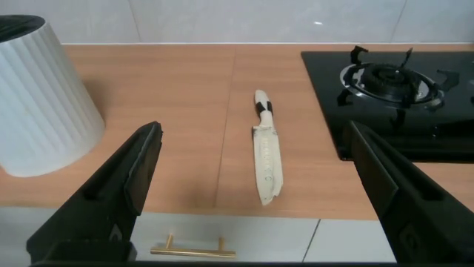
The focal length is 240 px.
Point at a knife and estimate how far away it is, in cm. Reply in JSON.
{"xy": [266, 151], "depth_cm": 38.8}
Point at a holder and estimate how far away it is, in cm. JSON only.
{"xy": [41, 100], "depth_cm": 32.5}
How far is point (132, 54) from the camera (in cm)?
68.5
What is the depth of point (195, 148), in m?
0.41
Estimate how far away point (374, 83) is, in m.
0.53
